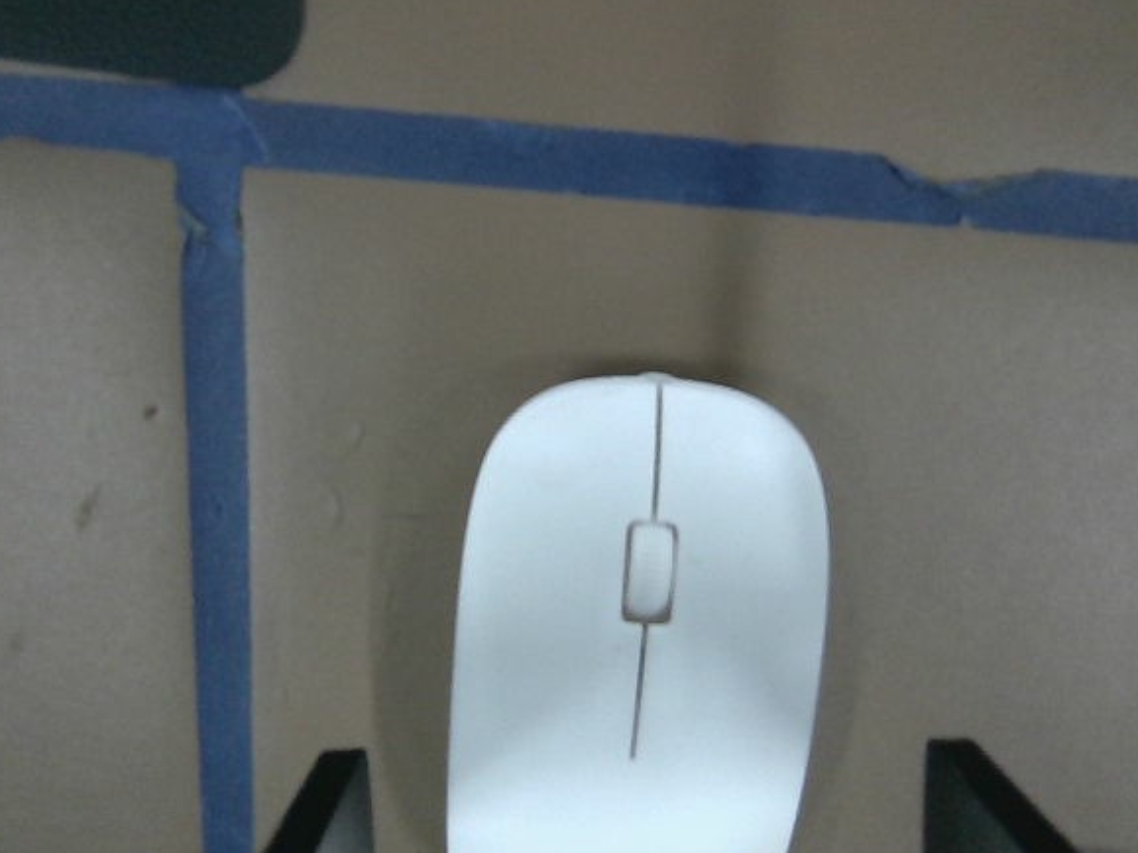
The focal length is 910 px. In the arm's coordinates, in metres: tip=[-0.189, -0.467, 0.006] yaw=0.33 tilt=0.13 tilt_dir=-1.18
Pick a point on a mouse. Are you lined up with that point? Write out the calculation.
Mouse: pixel (637, 657)
Going straight down, the gripper lands at: (641, 765)
Gap right in the picture ≈ -0.001 m
Gap up in the picture ≈ 0.026 m
Picture right, in the arm's axes = (cos(yaw), sin(yaw)) = (cos(0.33), sin(0.33)) = (0.946, 0.324)
Picture up, in the arm's axes = (-sin(yaw), cos(yaw)) = (-0.324, 0.946)
Move = gap right × picture right + gap up × picture up = -0.001 × (0.946, 0.324) + 0.026 × (-0.324, 0.946) = (-0.009, 0.024) m
New position = tip + move = (-0.189, -0.467) + (-0.009, 0.024) = (-0.198, -0.443) m
Length of the move = √((-0.009)² + 0.024²) = 0.026 m
Lined up (within 0.02 m)? 0.026 ≥ 0.02, so no
